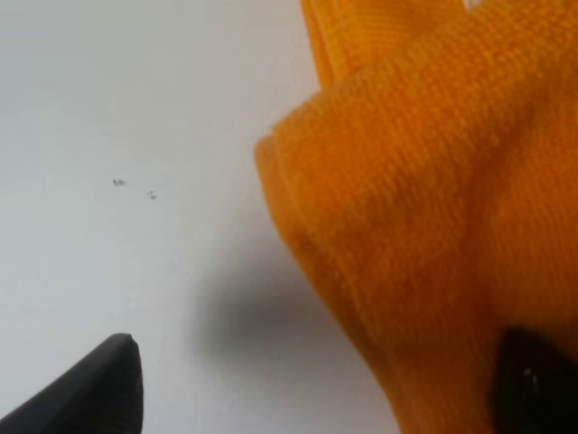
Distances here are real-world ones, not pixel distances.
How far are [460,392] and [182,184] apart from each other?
0.08 metres

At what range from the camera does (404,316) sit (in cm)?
11.0

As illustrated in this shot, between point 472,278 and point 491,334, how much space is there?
0.041 feet

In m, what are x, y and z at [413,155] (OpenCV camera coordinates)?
(0.023, -0.011, 0.101)

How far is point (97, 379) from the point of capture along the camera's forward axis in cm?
9.0

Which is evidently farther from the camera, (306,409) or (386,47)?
(306,409)

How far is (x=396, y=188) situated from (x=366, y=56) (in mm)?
30

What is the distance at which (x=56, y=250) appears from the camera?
14.5 centimetres

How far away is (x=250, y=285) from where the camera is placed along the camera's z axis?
0.457 ft

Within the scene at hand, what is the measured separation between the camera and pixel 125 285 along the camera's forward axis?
0.473ft

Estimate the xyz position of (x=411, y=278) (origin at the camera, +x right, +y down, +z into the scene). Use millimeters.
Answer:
(24, 13, 108)

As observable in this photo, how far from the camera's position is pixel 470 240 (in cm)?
10.7

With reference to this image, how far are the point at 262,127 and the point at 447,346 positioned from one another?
6.4cm

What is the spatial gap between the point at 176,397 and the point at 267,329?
0.106 feet

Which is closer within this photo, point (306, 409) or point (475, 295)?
point (475, 295)

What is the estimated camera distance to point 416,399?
117 millimetres

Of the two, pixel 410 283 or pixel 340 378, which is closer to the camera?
pixel 410 283

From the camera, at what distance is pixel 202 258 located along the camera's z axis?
0.14 metres

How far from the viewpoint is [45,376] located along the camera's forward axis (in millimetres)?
153

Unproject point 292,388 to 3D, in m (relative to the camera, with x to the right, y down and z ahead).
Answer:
(0.001, 0.045, 0.143)

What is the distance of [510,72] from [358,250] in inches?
1.65
